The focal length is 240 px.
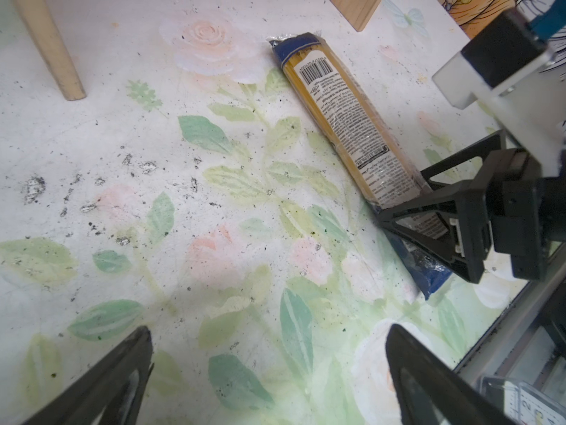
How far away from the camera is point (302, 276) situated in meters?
0.195

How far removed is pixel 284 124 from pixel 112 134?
0.153 meters

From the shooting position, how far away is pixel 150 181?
0.178 m

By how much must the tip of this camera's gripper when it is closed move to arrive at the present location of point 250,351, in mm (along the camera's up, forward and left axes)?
(-39, 68, 17)

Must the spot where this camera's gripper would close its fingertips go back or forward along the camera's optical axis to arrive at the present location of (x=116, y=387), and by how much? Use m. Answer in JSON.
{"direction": "back", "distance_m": 0.024}

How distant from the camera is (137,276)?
0.505 ft

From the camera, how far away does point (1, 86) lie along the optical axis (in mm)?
162

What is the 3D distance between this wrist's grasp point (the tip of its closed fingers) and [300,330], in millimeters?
93

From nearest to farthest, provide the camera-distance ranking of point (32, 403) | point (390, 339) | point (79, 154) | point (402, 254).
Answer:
point (390, 339) → point (32, 403) → point (79, 154) → point (402, 254)

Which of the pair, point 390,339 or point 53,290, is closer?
point 390,339

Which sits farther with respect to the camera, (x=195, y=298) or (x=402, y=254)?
(x=402, y=254)

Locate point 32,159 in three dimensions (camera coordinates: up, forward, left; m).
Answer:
(0.034, 0.154, 0.173)

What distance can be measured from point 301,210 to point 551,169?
159 millimetres

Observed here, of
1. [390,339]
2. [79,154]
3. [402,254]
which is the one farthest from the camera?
[402,254]

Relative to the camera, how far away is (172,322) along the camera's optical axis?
0.153 meters

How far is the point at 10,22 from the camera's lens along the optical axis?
0.180m

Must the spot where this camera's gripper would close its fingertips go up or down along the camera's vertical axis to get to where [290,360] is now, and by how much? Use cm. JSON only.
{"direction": "down", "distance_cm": 4.9}

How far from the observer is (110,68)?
0.652 ft

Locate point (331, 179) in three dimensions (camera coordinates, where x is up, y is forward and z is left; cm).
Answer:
(3.2, 24.2, -4.8)

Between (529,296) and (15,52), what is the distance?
53.8 centimetres

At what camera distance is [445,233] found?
208 mm

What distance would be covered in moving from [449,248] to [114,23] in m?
0.349

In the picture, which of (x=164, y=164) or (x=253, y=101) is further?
(x=253, y=101)

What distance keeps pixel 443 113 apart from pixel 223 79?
0.324 metres

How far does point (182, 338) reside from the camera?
0.498 feet

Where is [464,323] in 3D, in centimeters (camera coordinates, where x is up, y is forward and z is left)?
(-9.7, 23.8, -17.0)

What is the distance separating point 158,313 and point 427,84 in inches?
17.96
